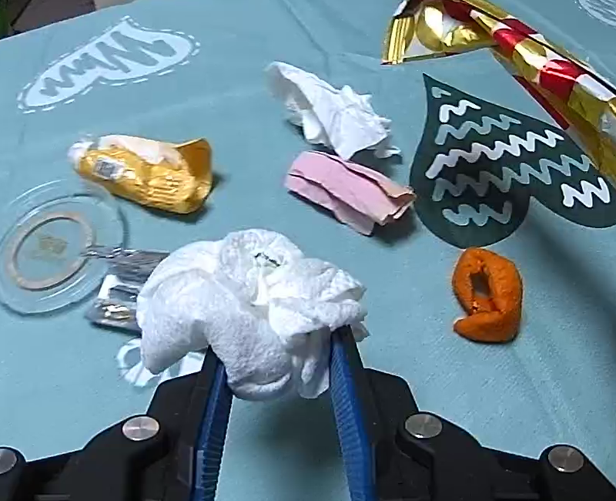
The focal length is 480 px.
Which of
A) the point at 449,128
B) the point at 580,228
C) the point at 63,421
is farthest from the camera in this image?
the point at 449,128

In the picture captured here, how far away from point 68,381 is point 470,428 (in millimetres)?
171

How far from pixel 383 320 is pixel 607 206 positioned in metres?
0.159

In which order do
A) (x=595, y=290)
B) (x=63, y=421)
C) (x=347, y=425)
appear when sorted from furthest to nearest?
(x=595, y=290), (x=63, y=421), (x=347, y=425)

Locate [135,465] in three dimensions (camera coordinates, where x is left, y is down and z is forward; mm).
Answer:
(28, 36, 69)

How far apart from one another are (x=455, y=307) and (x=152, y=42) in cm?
34.8

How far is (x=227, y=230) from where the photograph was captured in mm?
240

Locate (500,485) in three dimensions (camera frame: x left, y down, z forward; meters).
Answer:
(-0.033, 0.040, 0.069)

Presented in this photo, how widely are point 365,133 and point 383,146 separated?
29 mm

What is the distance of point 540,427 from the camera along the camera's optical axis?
0.548ft

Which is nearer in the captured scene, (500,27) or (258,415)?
(500,27)

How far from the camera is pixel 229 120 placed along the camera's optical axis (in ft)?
0.982

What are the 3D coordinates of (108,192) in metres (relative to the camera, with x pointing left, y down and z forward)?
(0.118, -0.033, 0.261)

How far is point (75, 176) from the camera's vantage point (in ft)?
0.894

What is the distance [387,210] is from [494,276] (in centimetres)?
5.9

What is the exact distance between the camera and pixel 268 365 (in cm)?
10.4

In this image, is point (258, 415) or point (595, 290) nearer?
point (258, 415)

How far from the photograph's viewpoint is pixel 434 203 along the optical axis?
0.246m

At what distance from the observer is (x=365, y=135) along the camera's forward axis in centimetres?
24.0

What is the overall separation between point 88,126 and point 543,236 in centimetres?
30.4

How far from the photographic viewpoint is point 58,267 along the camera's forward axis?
227 millimetres

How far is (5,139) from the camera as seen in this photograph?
307mm
